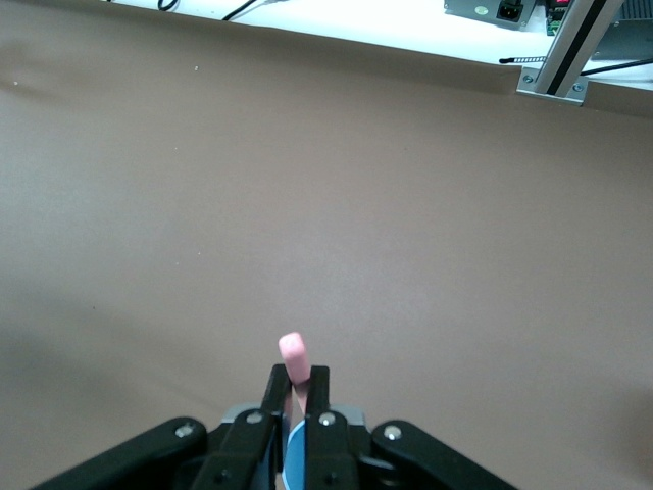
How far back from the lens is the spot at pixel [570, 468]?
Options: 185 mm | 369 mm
369 mm
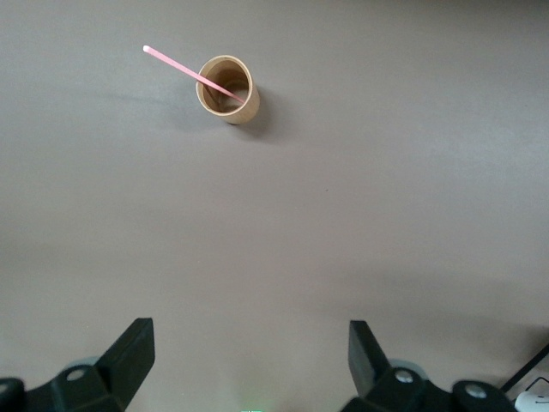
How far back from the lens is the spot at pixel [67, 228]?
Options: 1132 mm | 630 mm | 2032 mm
630 mm
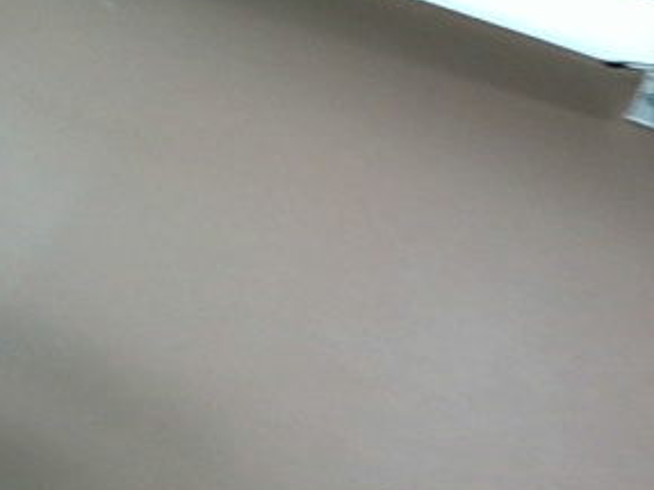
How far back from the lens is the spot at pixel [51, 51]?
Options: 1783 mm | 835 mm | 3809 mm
835 mm
